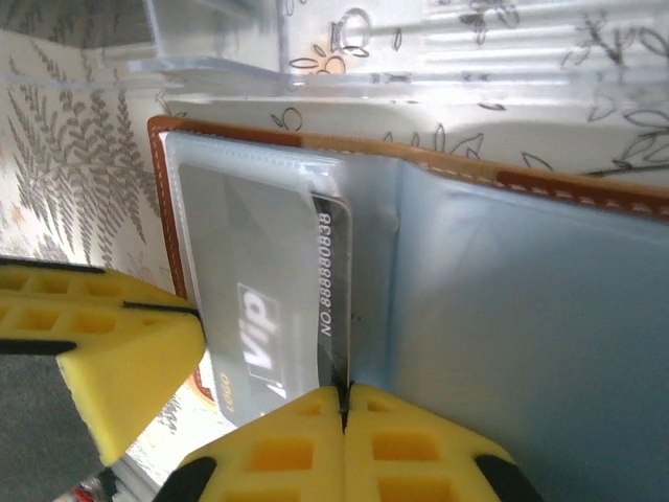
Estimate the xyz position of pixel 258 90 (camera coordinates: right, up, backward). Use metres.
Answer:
(-0.019, 0.038, -0.097)

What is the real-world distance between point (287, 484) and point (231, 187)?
6.1 cm

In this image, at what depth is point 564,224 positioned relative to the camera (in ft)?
0.193

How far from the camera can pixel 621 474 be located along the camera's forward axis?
0.064 m

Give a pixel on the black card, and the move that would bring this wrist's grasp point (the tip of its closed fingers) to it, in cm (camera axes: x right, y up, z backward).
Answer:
(274, 314), offset (-1.6, 2.1, -0.4)

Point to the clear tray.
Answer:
(418, 52)

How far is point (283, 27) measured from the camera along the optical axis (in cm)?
8.6

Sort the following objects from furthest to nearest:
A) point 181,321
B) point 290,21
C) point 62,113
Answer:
point 62,113 > point 181,321 > point 290,21

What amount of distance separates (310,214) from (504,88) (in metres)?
0.040

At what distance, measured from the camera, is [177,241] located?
122 mm

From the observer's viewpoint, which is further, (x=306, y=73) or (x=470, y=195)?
(x=306, y=73)

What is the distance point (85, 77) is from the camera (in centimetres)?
14.6

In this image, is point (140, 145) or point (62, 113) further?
point (62, 113)

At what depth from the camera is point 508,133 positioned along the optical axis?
0.219ft

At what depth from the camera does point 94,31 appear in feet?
0.436

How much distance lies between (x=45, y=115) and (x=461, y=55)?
0.188 meters

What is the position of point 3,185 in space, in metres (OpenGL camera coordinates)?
(-0.206, 0.040, -0.249)

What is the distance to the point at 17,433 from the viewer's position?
0.092 metres

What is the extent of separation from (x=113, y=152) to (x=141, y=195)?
2.1 cm
